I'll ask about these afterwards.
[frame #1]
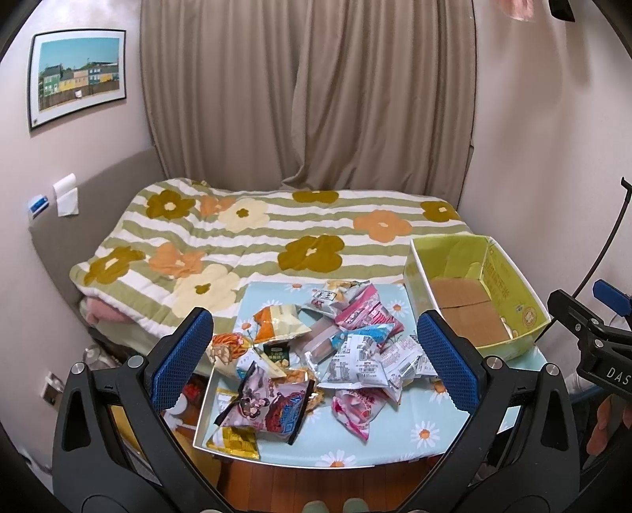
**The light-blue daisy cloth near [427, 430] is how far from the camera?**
The camera is separated from the light-blue daisy cloth near [427, 430] by 285 mm.

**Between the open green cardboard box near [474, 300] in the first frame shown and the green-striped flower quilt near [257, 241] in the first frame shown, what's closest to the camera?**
For the open green cardboard box near [474, 300] in the first frame shown versus the green-striped flower quilt near [257, 241] in the first frame shown, closer to the camera is the open green cardboard box.

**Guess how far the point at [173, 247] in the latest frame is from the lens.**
From the lens, the point at [173, 247] in the latest frame is about 961 mm away.

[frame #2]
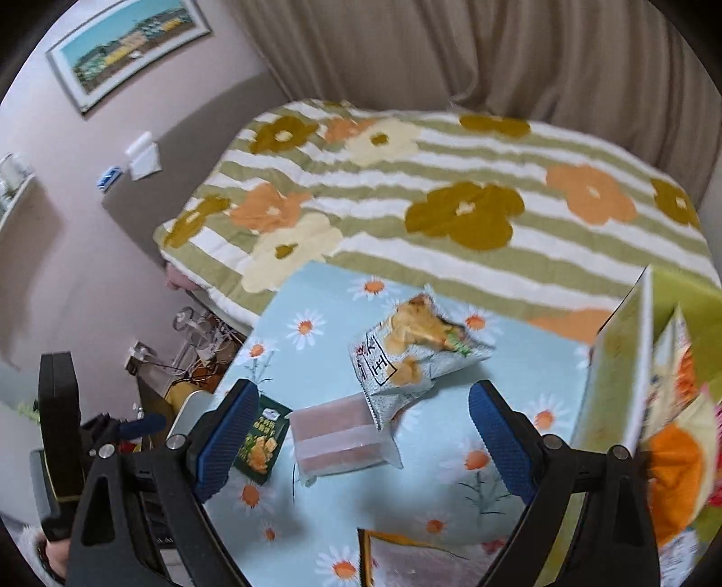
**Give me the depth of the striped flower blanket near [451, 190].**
Judging by eye, the striped flower blanket near [451, 190] is 648 mm from the camera.

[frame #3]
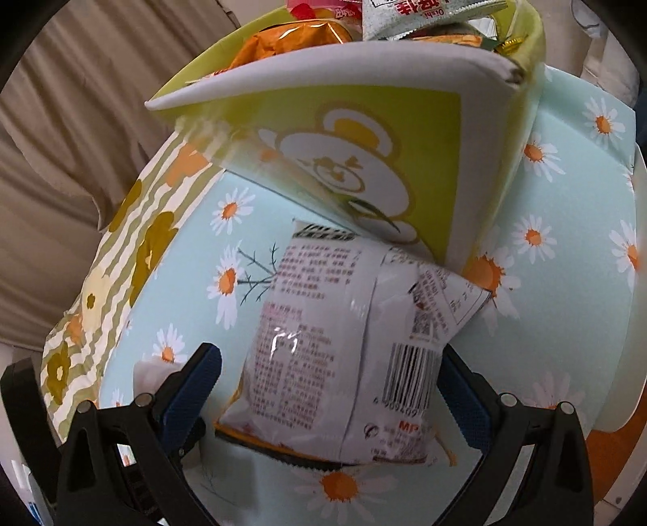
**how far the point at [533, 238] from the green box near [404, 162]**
The point at [533, 238] and the green box near [404, 162] sit about 124 mm from each other.

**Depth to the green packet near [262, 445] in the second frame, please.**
The green packet near [262, 445] in the second frame has a depth from the camera of 257 mm.

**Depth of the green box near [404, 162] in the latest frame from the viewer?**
The green box near [404, 162] in the latest frame appears at a camera distance of 61 mm.

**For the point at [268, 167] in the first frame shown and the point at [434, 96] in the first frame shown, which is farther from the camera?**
Of the point at [268, 167] in the first frame shown and the point at [434, 96] in the first frame shown, the one sitting further away is the point at [268, 167] in the first frame shown.

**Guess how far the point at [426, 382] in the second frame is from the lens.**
The point at [426, 382] in the second frame sits 213 mm from the camera.

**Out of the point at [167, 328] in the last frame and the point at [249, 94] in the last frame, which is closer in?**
In the comparison between the point at [167, 328] in the last frame and the point at [249, 94] in the last frame, the closer to the camera is the point at [249, 94] in the last frame.

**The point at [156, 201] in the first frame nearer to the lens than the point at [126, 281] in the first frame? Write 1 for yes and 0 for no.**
0

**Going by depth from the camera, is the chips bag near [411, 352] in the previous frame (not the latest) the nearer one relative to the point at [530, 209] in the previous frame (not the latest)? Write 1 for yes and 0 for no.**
1

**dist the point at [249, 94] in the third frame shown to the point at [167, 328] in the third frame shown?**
A straight line from the point at [249, 94] in the third frame shown to the point at [167, 328] in the third frame shown would be 220 mm long.

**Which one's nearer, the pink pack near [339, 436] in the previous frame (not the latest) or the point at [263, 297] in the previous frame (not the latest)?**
Depth-wise, of the pink pack near [339, 436] in the previous frame (not the latest) and the point at [263, 297] in the previous frame (not the latest), the nearer is the pink pack near [339, 436] in the previous frame (not the latest).

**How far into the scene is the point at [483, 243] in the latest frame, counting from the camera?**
Looking through the camera, the point at [483, 243] in the latest frame is about 127 mm away.

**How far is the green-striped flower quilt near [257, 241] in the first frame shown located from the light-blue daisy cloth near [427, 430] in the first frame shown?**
Measured in 3D, the distance from the green-striped flower quilt near [257, 241] in the first frame shown to the light-blue daisy cloth near [427, 430] in the first frame shown is 965 mm.

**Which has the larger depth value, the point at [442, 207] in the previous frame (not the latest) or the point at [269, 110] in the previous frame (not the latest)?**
In terms of distance to the camera, between the point at [442, 207] in the previous frame (not the latest) and the point at [269, 110] in the previous frame (not the latest) the larger belongs to the point at [269, 110] in the previous frame (not the latest).

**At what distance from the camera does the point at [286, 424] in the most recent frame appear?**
The range from the camera to the point at [286, 424] in the most recent frame is 85 mm.

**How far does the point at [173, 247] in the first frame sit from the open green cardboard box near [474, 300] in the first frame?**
Taking depth into account, the open green cardboard box near [474, 300] in the first frame and the point at [173, 247] in the first frame are 1144 mm apart.

